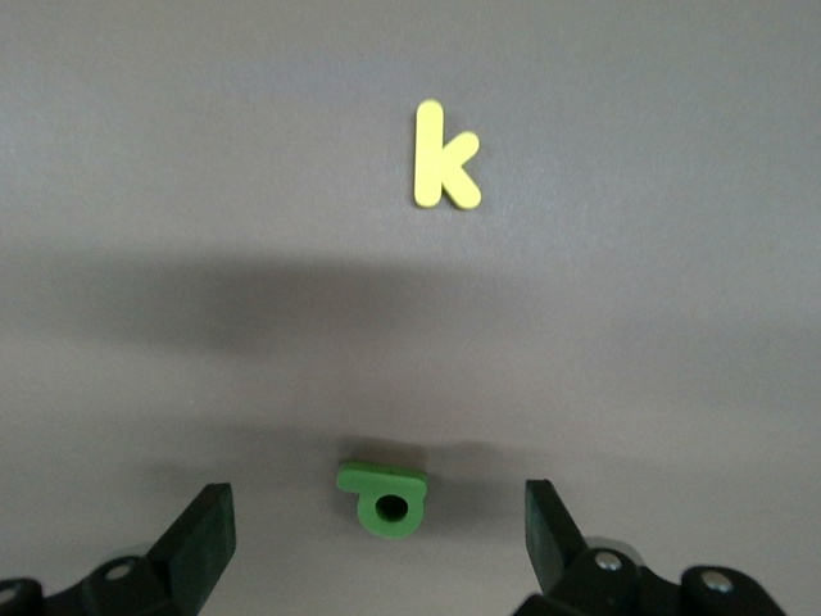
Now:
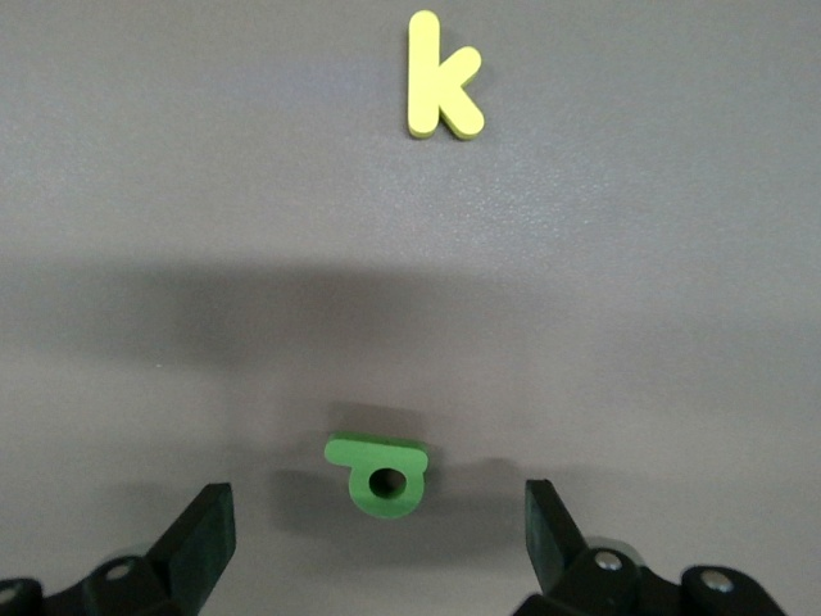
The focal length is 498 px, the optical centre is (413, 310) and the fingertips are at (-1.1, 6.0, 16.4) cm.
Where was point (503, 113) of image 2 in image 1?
[499, 185]
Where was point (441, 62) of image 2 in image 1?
[444, 145]
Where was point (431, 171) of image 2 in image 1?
[434, 234]
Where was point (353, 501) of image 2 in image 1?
[360, 522]
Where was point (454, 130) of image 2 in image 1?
[455, 202]
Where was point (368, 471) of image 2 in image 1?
[375, 497]
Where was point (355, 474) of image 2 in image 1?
[363, 499]
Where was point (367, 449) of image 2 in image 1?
[373, 478]
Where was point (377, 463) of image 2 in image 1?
[383, 490]
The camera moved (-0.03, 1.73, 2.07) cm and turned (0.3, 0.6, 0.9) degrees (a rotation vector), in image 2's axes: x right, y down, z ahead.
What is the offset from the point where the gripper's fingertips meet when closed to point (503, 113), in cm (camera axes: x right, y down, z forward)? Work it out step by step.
Same point in image 1: (499, 185)
Lens distortion: small
Corrected for the turn = (499, 185) rotated by (-0.3, -0.6, -0.9) degrees = (492, 187)
Shift in y = 187 - 113 = 74 px
Pixels from centre = 187 - 310 = -123 px
Depth = (focal length · move down - pixels from centre · move ahead) / shift = (498 · 1.73 - (-123) · 2.07) / 74 = (861.54 - (-254.61)) / 74 = 1116.15 / 74 = 15.1 cm
Right of the camera = (x - centre x) · depth / focal length = (503 - 413) · 15.1 / 498 = 2.7 cm
Down from the camera = (y - centre y) · depth / focal length = (113 - 310) · 15.1 / 498 = -6.0 cm
Offset = (right, down, depth) - fingertips = (2.7, -6.0, 15.1) - (-1.1, 6.0, 16.4) = (3.8, -12.0, -1.3) cm
Between the fingers? no
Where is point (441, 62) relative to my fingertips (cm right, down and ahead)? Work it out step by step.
Same point in image 1: (444, 145)
Lens distortion: small
Corrected for the turn = (444, 145) rotated by (-0.3, -0.6, -0.9) degrees = (436, 148)
Shift in y = 148 - 62 = 86 px
Pixels from centre = 148 - 310 = -162 px
Depth = (focal length · move down - pixels from centre · move ahead) / shift = (498 · 1.73 - (-162) · 2.07) / 86 = (861.54 - (-335.34)) / 86 = 1196.88 / 86 = 13.9 cm
Right of the camera = (x - centre x) · depth / focal length = (441 - 413) · 13.9 / 498 = 0.8 cm
Down from the camera = (y - centre y) · depth / focal length = (62 - 310) · 13.9 / 498 = -6.9 cm
Offset = (right, down, depth) - fingertips = (0.8, -6.9, 13.9) - (-1.1, 6.0, 16.4) = (1.9, -12.9, -2.5) cm
Between the fingers? no
